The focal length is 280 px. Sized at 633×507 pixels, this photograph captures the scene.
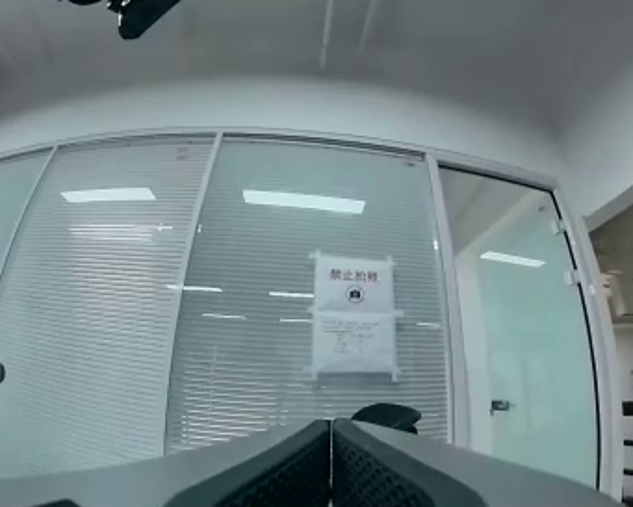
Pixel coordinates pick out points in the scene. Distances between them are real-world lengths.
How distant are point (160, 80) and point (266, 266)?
4.896 feet

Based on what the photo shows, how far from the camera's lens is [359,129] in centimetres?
141.1

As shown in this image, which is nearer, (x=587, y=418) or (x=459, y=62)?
(x=587, y=418)

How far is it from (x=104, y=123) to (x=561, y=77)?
2976mm

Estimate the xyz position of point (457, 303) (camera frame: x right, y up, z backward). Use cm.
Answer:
(56.9, -19.4, -103.7)

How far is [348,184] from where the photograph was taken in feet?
4.148

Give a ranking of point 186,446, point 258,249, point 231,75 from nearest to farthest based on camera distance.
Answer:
1. point 186,446
2. point 258,249
3. point 231,75

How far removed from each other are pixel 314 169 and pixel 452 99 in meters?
1.102

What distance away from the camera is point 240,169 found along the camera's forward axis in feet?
4.191

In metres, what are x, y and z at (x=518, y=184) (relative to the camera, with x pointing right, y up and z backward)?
(1.158, 0.430, -1.401)

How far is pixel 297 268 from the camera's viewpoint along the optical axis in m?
1.080

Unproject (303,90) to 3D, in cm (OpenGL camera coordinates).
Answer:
(-8.3, 94.1, -153.4)

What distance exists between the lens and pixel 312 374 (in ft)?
2.991

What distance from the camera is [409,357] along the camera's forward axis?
3.108ft

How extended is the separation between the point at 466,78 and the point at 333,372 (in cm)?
211.1

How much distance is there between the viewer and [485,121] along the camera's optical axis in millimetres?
1542

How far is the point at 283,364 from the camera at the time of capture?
92.4 centimetres

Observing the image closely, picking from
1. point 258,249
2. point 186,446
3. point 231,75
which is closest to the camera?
point 186,446

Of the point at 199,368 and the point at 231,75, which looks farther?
the point at 231,75

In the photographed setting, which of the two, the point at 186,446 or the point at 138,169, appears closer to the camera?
the point at 186,446

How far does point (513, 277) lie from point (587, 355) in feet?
1.974

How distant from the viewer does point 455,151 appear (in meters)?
1.397

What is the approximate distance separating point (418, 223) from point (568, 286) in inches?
36.71
